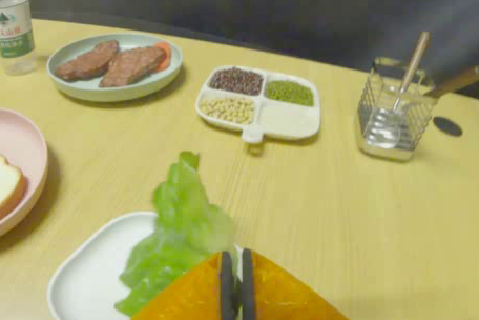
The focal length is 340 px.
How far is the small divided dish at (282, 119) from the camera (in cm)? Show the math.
Actual size: about 16.9 cm
Edges: (197, 95), (319, 118)
Apparent size = sqrt((319 - 197)^2 + (118 - 95)^2) = 124 px
Depth = focal length * actual size / apparent size = 340 * 16.9 / 124 = 46.3 cm
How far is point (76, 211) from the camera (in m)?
0.29
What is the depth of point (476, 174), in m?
0.39
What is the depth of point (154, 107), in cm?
45.7
